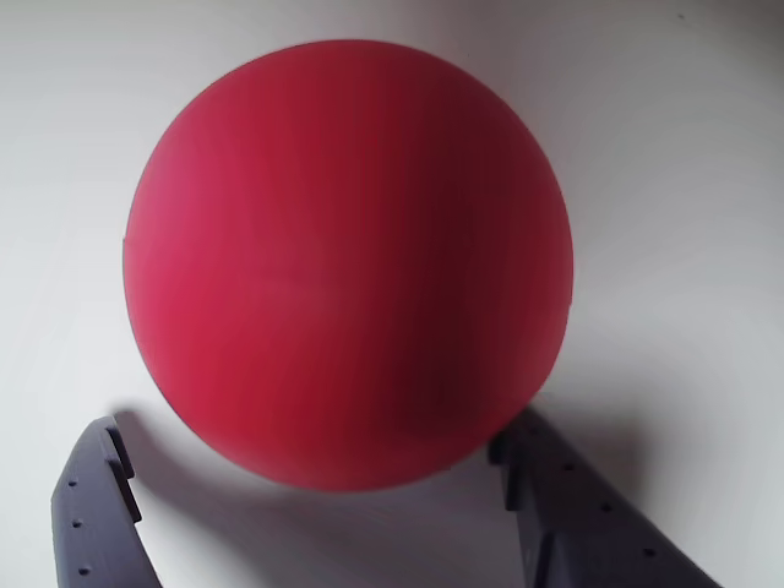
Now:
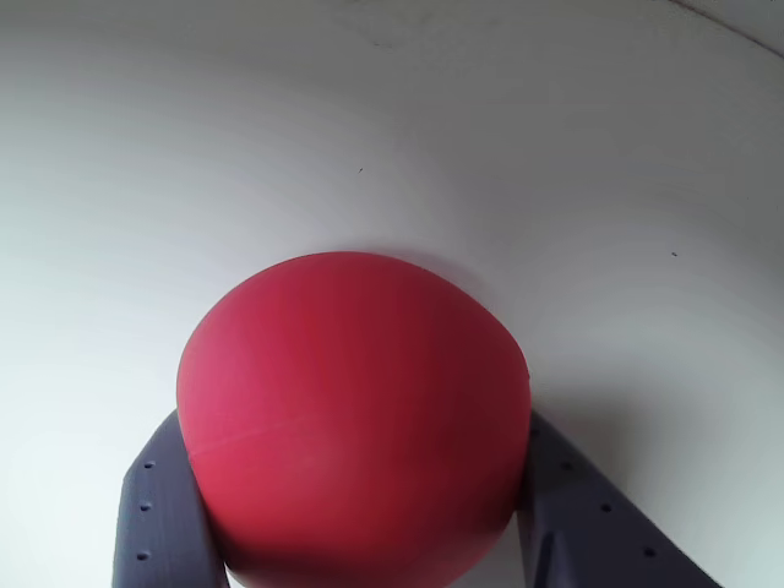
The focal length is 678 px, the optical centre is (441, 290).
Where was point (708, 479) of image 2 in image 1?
[727, 302]
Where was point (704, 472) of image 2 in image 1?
[722, 293]
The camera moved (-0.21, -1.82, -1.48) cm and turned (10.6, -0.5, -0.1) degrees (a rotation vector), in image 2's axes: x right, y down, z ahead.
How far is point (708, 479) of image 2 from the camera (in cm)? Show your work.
In image 1: (727, 302)
Lens distortion: too large to triangulate
Depth: about 14.2 cm
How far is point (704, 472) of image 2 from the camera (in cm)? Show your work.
In image 1: (722, 293)
Lens distortion: too large to triangulate
Depth: about 14.3 cm
